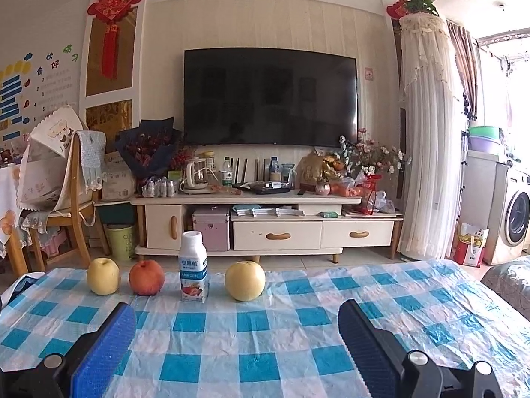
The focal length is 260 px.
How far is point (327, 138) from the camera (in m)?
1.66
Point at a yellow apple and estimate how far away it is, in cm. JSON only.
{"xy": [103, 276], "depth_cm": 48.5}
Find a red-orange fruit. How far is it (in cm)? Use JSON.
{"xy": [146, 277], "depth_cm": 49.9}
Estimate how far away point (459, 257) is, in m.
1.49
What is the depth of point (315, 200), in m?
1.54
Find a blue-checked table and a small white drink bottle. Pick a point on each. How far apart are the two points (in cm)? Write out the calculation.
Blue-checked table: pixel (259, 377), depth ≈ 31.6 cm
Small white drink bottle: pixel (193, 266), depth ≈ 47.7 cm
Difference in the image plane ≈ 17.2 cm
Depth difference = 47.7 - 31.6 = 16.1 cm
Distance = √(difference in the image plane² + depth difference²) = √(17.2² + 16.1²) = 23.6 cm
